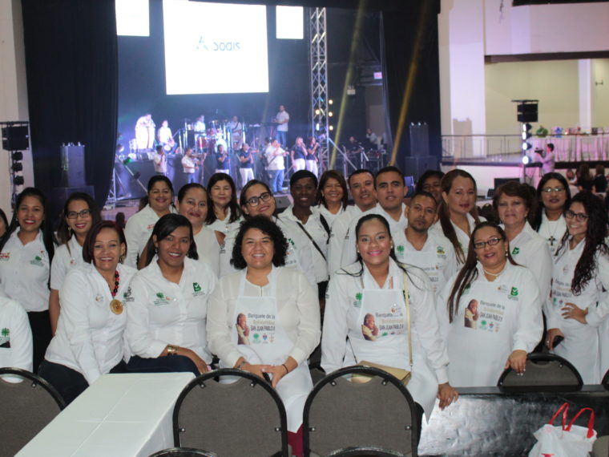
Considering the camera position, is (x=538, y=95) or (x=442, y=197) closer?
(x=442, y=197)

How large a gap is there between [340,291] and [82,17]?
35.2 ft

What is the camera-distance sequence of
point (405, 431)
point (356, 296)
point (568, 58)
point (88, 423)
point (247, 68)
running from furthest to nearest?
1. point (568, 58)
2. point (247, 68)
3. point (356, 296)
4. point (405, 431)
5. point (88, 423)

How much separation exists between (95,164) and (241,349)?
417 inches

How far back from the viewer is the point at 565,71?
25.8m

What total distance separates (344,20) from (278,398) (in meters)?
15.7

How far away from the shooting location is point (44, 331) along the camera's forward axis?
521 cm

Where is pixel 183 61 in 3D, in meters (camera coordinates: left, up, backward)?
(2.38, 3.29, -15.00)

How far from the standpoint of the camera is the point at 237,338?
13.0 ft

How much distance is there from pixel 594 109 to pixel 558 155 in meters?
6.18

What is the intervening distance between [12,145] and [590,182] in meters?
9.78

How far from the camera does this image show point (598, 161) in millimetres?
18926

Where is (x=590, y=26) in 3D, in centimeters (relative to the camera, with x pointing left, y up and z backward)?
(-755, 533, -2054)

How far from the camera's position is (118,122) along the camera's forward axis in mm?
14756

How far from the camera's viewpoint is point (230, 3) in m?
14.5

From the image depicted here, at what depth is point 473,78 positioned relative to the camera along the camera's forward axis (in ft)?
60.9

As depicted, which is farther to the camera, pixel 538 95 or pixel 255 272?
pixel 538 95

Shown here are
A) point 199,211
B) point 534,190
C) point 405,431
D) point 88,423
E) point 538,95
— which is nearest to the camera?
point 88,423

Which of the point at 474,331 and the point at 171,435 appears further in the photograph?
the point at 474,331

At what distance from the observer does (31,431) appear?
10.6ft

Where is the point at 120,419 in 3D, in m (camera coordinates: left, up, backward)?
(0.65, -0.68, -2.70)

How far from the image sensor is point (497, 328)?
4011mm

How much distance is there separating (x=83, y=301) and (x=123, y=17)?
11.8 meters
